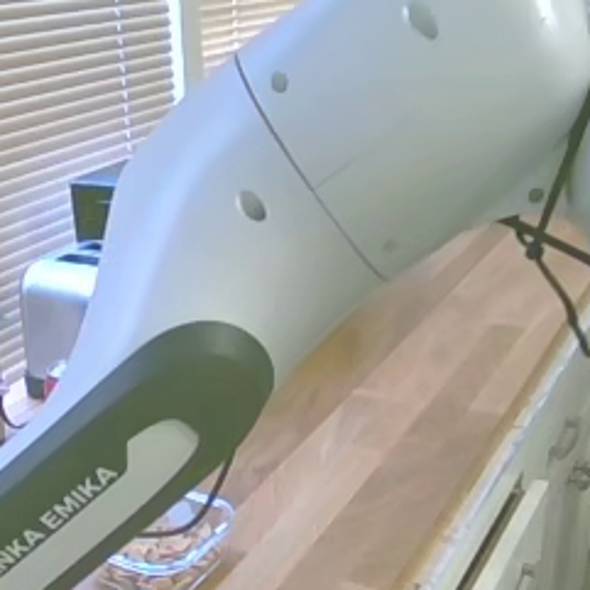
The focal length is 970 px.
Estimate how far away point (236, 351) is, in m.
0.347
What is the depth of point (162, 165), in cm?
35.7
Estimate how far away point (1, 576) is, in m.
0.368
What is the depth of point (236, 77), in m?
0.351
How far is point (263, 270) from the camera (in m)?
0.346
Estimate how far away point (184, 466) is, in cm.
36.1
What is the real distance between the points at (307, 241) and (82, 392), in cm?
9.7
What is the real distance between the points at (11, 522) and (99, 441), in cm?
4.6
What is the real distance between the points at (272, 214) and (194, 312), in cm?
4.4
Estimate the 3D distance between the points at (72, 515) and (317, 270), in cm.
12.7
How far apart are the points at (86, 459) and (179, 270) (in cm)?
7.5
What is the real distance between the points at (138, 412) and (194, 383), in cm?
2.2
